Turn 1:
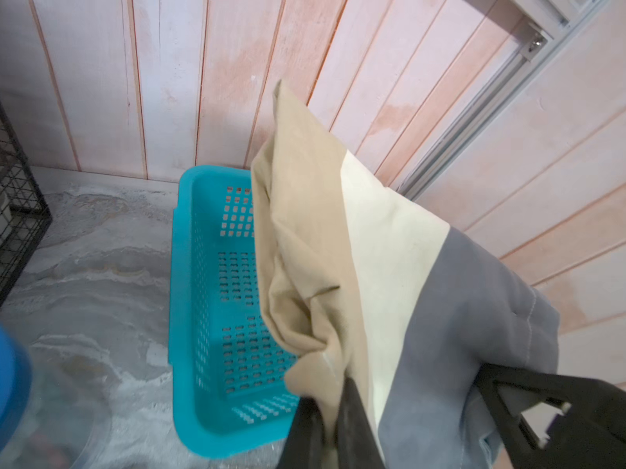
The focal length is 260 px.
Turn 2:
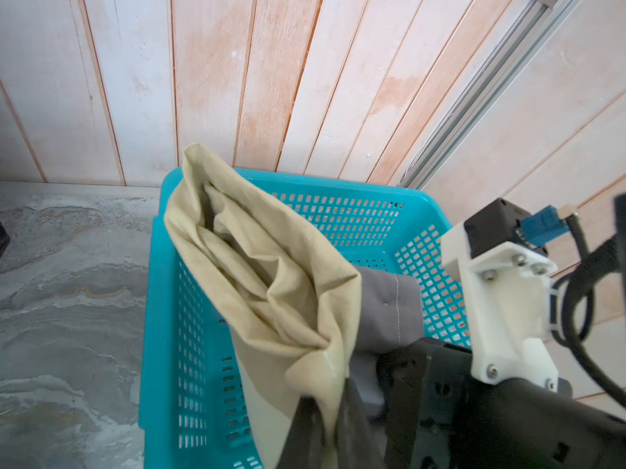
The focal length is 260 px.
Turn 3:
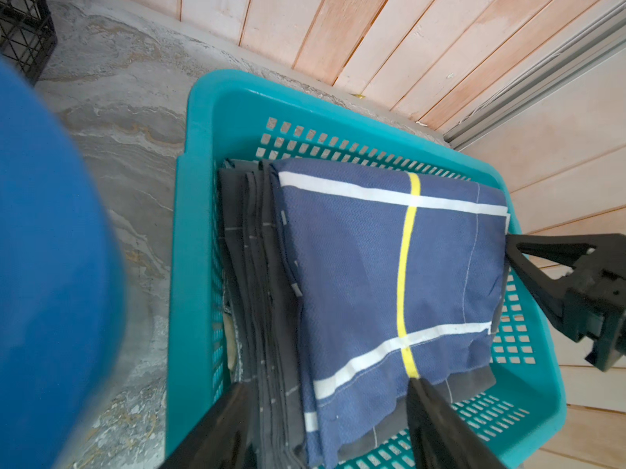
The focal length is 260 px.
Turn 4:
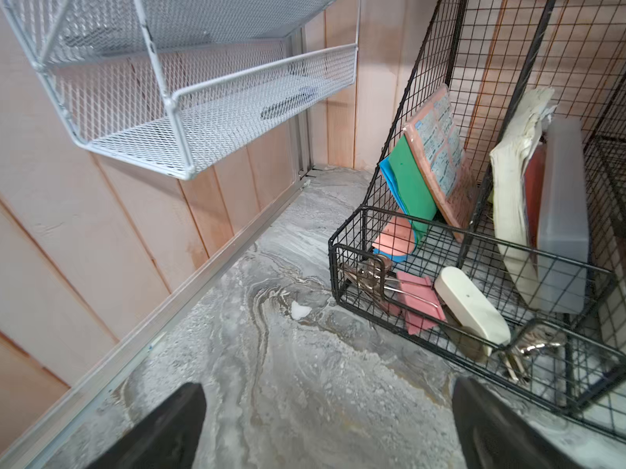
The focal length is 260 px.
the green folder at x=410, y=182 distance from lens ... 262 millimetres
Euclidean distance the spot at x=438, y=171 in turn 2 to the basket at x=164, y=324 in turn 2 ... 469 millimetres
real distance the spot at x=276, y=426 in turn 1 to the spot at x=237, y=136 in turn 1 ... 338 millimetres
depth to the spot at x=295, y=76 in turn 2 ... 316 millimetres
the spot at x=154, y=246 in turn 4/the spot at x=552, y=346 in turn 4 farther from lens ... The spot at x=154, y=246 in turn 4
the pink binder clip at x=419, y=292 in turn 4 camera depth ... 222 millimetres
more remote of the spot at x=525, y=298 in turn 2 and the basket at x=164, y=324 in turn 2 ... The basket at x=164, y=324 in turn 2
